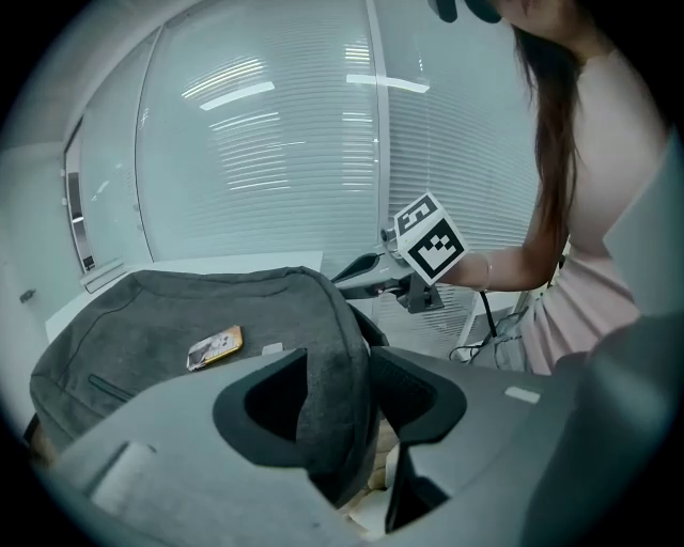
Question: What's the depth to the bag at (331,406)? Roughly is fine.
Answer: 0.10m

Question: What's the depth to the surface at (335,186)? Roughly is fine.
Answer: 0.49m

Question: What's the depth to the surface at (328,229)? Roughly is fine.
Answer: 0.55m

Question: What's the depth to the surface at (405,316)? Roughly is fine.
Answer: 0.71m

